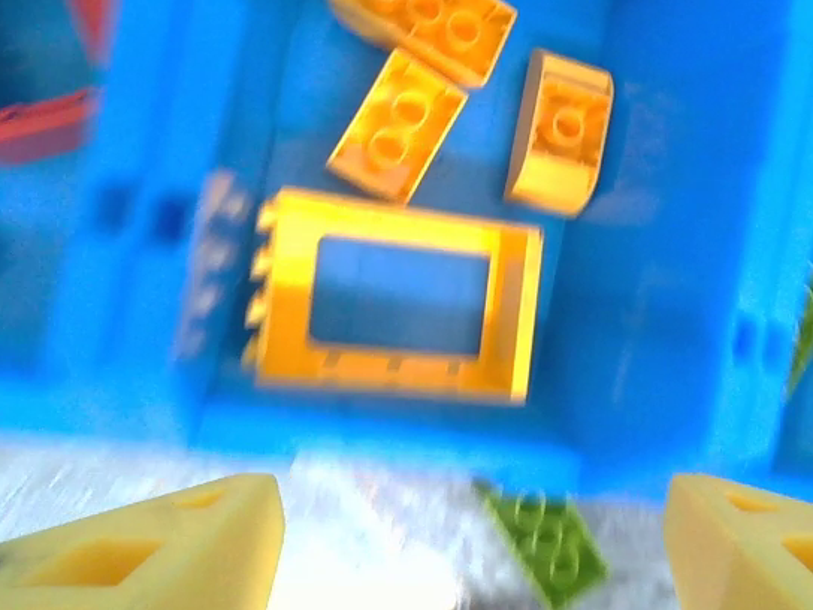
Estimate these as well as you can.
How far ahead of the fingertips is the blue plastic bin located at 682,214, measured along the gripper's pointing direction? Answer: Counting only the direction the gripper points, the blue plastic bin located at 682,214 is ahead of the jaw tips by 10.8 centimetres.
Q: Based on the wrist camera image, which vertical direction must the end effector shift to point directly at the blue plastic bin located at 682,214? Answer: In my own camera frame, to point at the blue plastic bin located at 682,214 I have to go up.
In this picture, the blue plastic bin located at 682,214 is left of the gripper or right? Answer: With respect to the fingers, the blue plastic bin located at 682,214 is located on the right.
